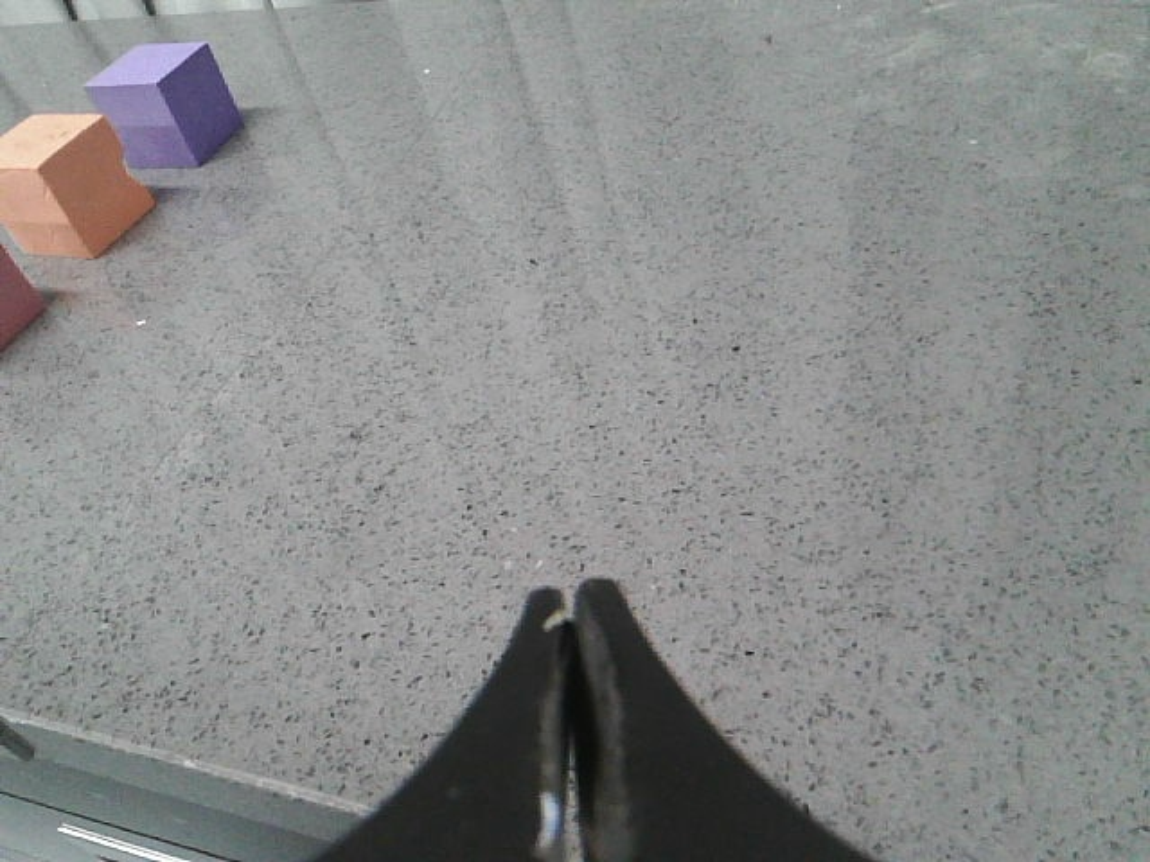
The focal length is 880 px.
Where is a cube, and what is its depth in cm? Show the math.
Pixel: (166, 97)
Edges: (135, 47), (201, 162)
Span in the image = sqrt((201 - 135)^2 + (162 - 47)^2) = 133 px
Actual span: about 9.1 cm
Distance from the camera = focal length * actual span / span in the image = 880 * 9.1 / 133 = 60.2 cm
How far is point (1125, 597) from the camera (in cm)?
27.4
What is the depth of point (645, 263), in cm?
43.8
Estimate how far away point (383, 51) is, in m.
0.69
